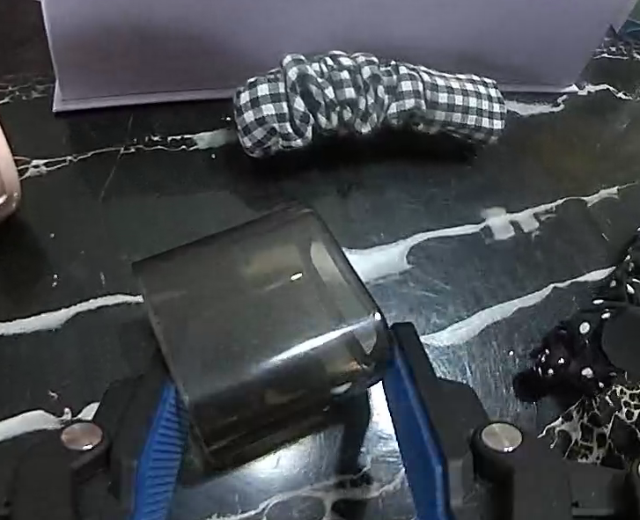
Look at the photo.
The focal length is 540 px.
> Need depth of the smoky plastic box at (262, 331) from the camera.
109 mm.
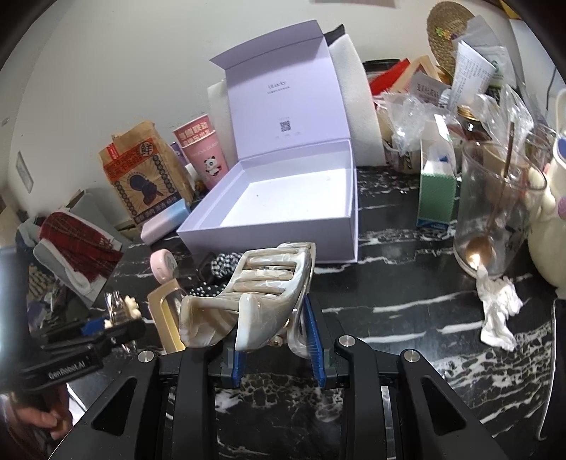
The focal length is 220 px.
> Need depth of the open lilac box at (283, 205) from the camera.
340 mm.
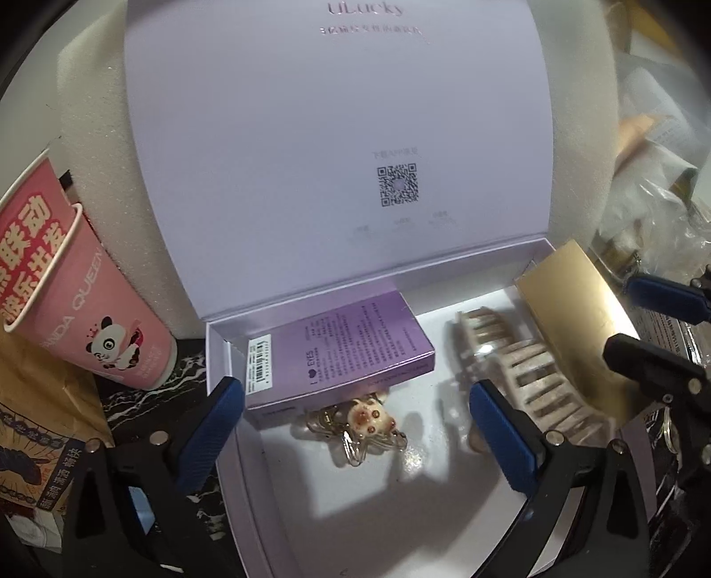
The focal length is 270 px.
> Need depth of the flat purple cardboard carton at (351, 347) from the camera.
128 mm.
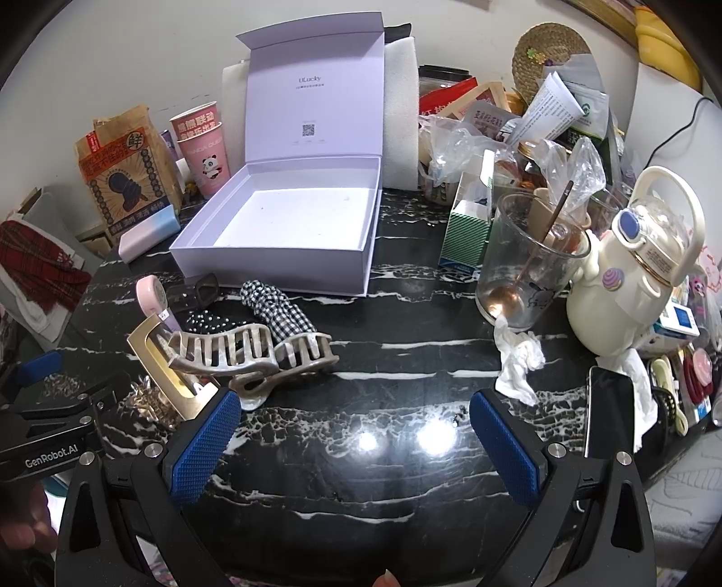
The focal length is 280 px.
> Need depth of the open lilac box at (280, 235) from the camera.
345 mm.
